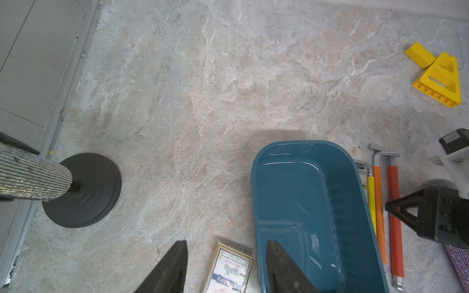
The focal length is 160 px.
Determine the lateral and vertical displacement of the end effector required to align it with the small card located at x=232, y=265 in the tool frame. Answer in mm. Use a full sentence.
The sideways and vertical offset from the gripper's axis to the small card located at x=232, y=265 is 5mm right and 158mm down.
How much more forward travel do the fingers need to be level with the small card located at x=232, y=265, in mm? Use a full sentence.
Measured along the approach axis, the fingertips are short of the small card located at x=232, y=265 by 82mm.
